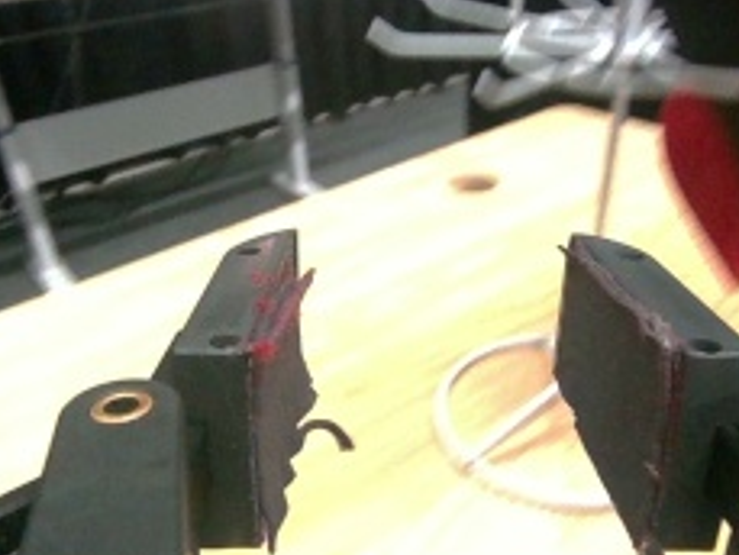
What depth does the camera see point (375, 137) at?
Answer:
253.0 cm, roughly.
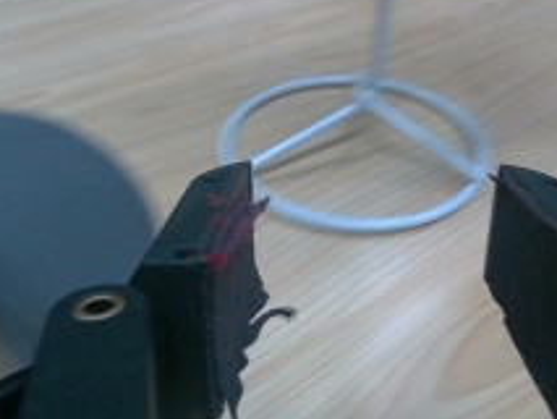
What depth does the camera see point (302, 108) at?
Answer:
32.6 cm, roughly.
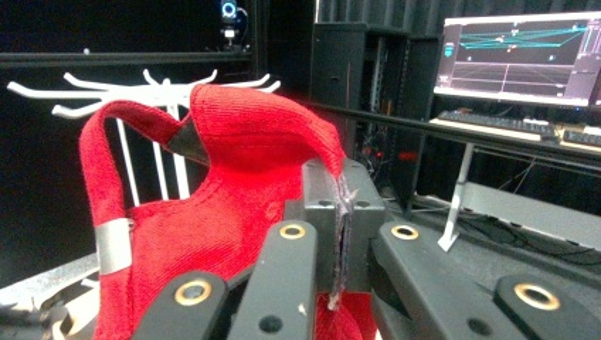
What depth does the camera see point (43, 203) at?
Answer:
118.3 cm, roughly.
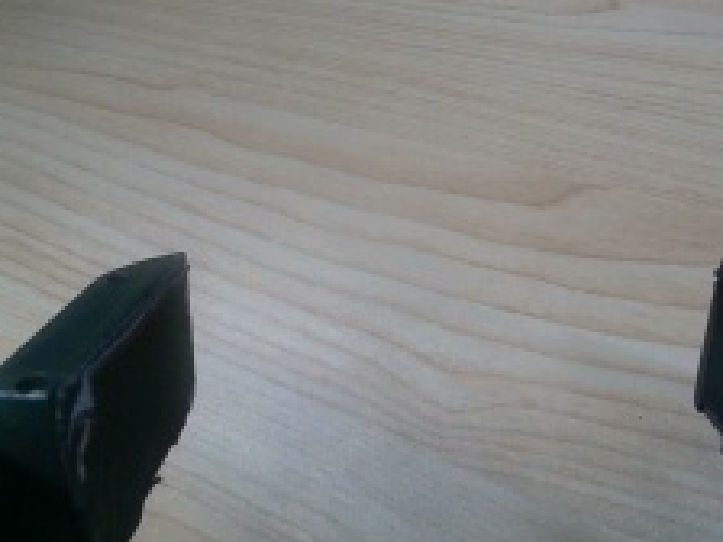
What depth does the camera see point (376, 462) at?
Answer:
13.1 cm, roughly.
